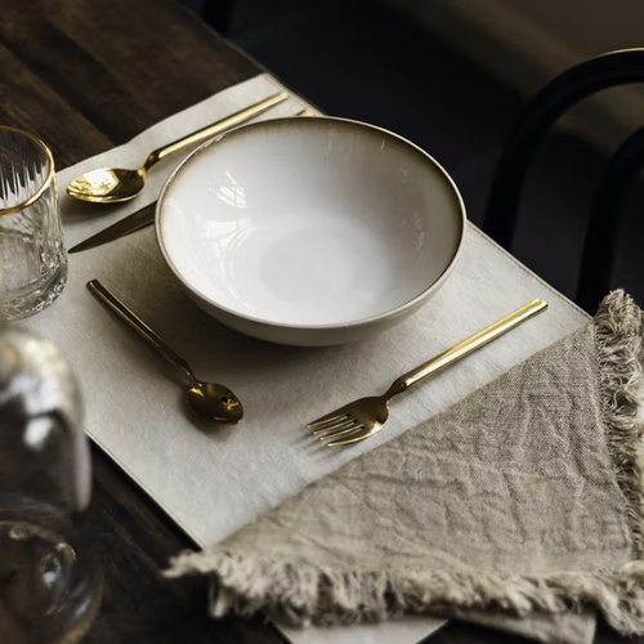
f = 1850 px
The span of the white ceramic bowl located at (311, 228) from edge to edge is 0.2 meters.
